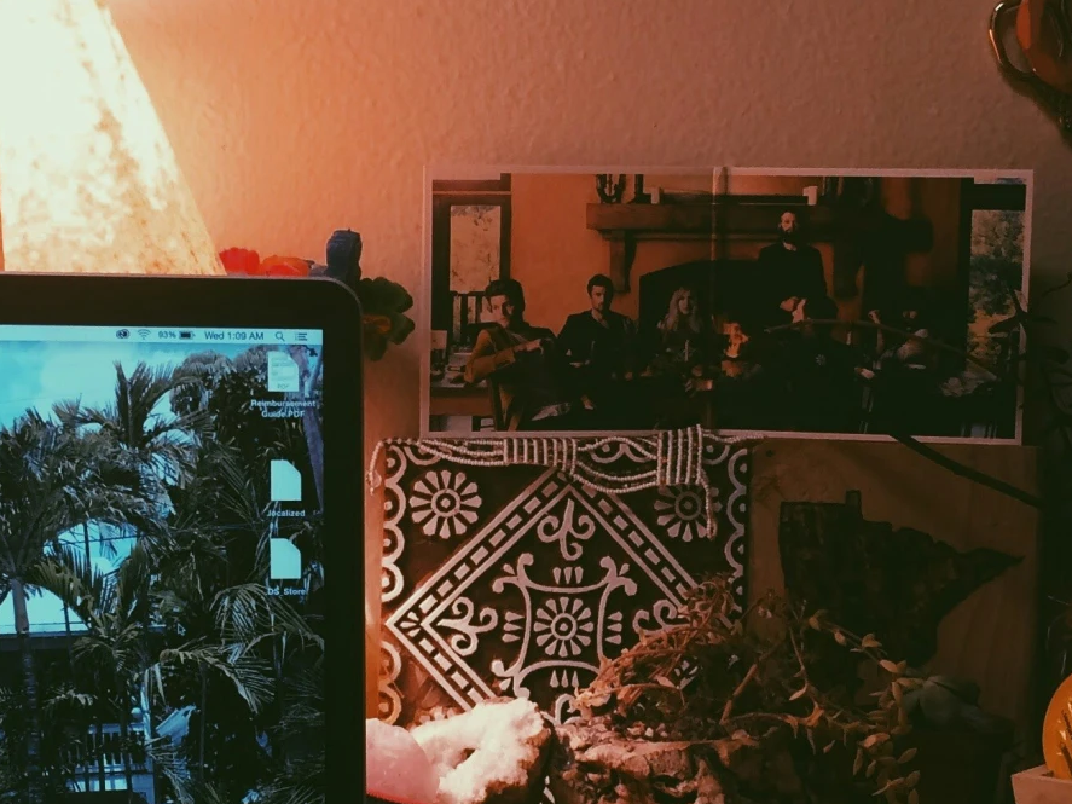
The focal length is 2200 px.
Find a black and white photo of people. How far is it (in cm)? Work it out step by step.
Pixel: (731, 304)
Opposite edges: (438, 304), (1021, 304)
Apparent size = 1021 - 438 = 583 px
Physical size ≈ 26.1 cm
Distance = focal length * physical size / apparent size = 2200 * 26.1 / 583 = 98.5 cm
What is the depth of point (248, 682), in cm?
68.0
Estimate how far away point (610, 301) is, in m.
0.984
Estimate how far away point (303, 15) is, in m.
0.989
